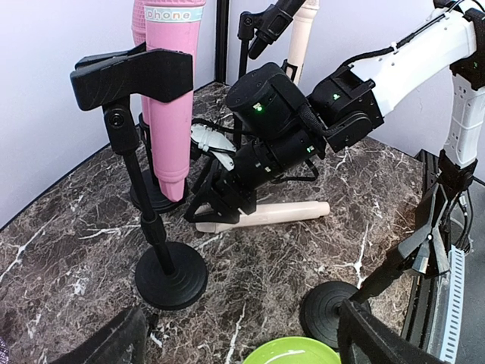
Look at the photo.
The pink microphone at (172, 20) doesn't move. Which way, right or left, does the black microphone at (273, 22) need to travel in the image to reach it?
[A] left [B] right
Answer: [A] left
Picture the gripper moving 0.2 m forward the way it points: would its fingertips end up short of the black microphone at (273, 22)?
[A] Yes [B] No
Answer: [A] Yes
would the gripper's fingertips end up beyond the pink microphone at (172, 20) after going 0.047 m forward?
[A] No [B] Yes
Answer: [A] No
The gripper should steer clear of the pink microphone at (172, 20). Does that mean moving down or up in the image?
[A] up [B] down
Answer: [B] down
